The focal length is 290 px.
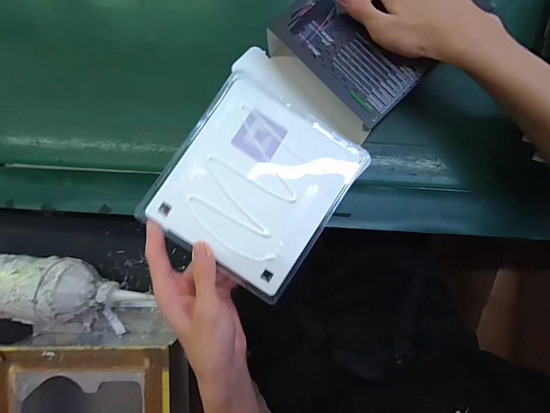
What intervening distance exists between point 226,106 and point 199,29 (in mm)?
610

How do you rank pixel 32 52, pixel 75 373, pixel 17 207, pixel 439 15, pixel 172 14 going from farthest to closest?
pixel 172 14 → pixel 32 52 → pixel 17 207 → pixel 75 373 → pixel 439 15

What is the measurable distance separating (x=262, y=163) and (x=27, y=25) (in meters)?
0.556

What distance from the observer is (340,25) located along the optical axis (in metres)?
0.308

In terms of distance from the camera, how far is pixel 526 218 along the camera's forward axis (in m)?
0.356

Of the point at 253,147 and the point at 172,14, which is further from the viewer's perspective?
the point at 172,14

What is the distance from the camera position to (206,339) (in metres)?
0.238

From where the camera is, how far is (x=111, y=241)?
0.380 m

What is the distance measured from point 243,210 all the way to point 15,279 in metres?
0.265

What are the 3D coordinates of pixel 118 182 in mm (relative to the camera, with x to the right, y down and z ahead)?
(-197, -30, 364)

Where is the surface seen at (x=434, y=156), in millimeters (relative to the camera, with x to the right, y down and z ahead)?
(197, -61, 357)

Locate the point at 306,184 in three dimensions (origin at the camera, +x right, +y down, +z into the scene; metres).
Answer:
(0.030, -0.021, 0.278)

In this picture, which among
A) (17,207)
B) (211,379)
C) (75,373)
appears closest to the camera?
(211,379)

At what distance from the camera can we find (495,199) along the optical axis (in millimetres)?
363

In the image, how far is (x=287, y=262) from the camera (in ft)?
0.901

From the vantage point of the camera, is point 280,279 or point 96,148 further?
point 96,148

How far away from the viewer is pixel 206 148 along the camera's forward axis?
0.274m

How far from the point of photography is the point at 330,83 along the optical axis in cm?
30.9

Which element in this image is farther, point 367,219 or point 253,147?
point 367,219

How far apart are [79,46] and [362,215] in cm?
64.4

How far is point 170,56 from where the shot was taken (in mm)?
728

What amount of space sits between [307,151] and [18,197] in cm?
36.0
